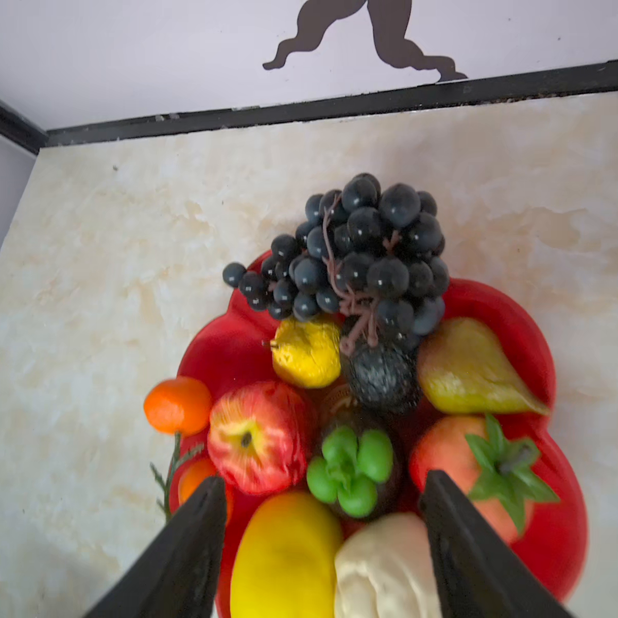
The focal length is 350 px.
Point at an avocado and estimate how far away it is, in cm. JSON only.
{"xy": [379, 375], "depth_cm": 20.6}
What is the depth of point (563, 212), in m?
0.241
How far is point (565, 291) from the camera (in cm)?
22.9
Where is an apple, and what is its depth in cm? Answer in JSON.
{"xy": [257, 435], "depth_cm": 20.9}
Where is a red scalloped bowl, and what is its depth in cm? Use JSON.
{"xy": [511, 315], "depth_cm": 19.3}
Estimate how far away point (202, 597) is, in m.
0.081
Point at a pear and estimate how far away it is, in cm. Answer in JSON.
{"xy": [468, 368], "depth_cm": 17.9}
